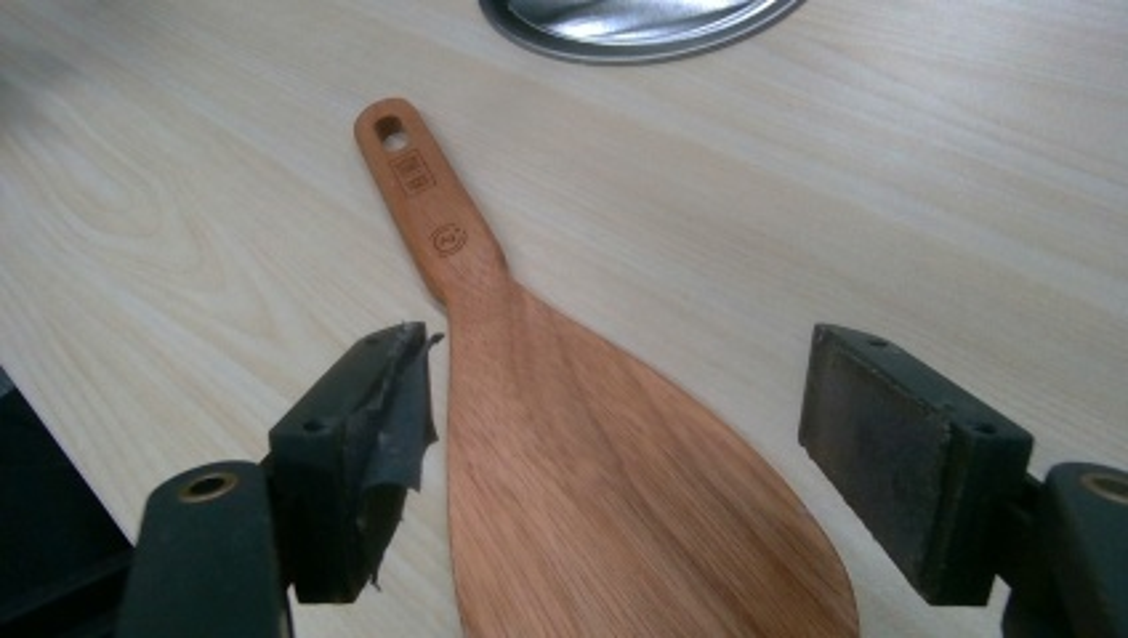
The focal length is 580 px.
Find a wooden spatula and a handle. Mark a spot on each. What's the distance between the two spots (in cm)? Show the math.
Wooden spatula: at (631, 530), depth ≈ 12.7 cm
Handle: at (448, 237), depth ≈ 17.2 cm
Gap across the image ≈ 8.6 cm
Depth gap = 17.2 − 12.7 = 4.5 cm
Distance = √(gap across the image² + depth gap²) = √(8.6² + 4.5²) = 9.7 cm
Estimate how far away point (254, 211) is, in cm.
20.6
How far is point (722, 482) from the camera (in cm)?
12.9
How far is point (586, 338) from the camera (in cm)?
15.2
